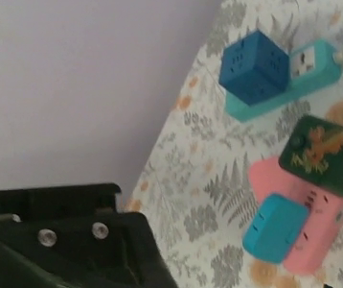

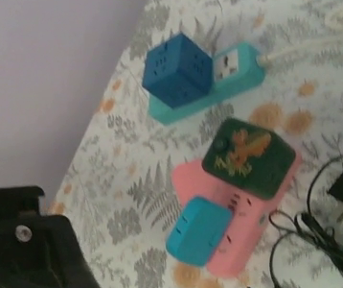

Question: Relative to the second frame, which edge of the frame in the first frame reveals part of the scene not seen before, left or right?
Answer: Left.

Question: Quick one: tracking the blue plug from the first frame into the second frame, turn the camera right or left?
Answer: Left.

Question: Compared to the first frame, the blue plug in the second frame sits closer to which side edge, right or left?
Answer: Left.

